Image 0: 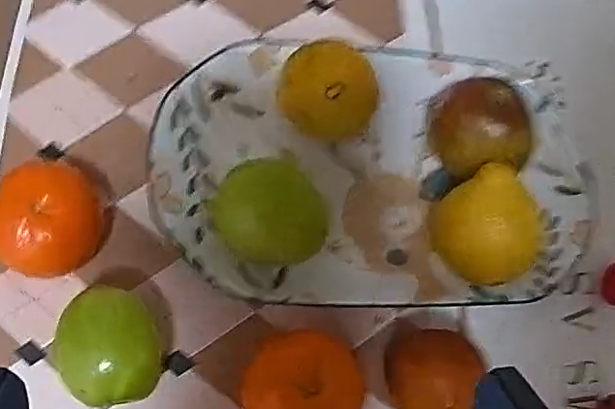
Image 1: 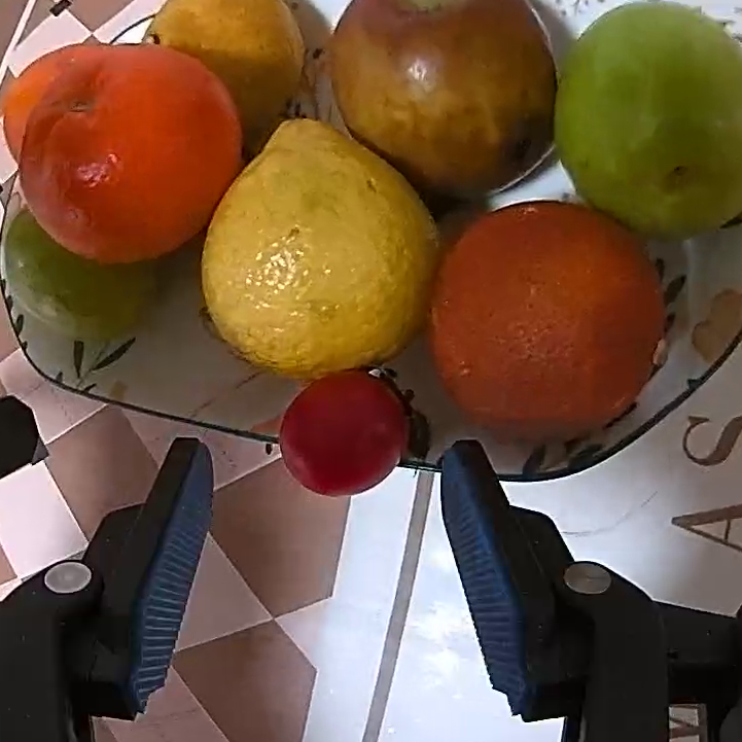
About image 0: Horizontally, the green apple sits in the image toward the left.
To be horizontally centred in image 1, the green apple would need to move left.
